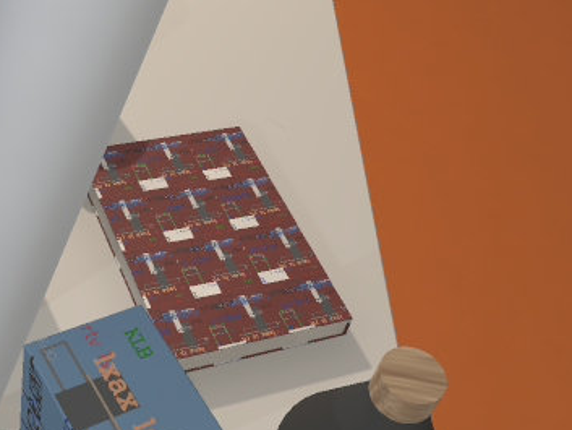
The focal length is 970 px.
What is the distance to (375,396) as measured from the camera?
1.404ft

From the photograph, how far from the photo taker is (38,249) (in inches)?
16.67

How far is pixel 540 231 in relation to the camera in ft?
6.697

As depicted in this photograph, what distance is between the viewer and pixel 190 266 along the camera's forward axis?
0.820 meters

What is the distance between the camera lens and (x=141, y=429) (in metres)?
0.373

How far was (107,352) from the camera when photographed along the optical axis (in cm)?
39.4

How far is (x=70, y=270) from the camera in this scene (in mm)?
817
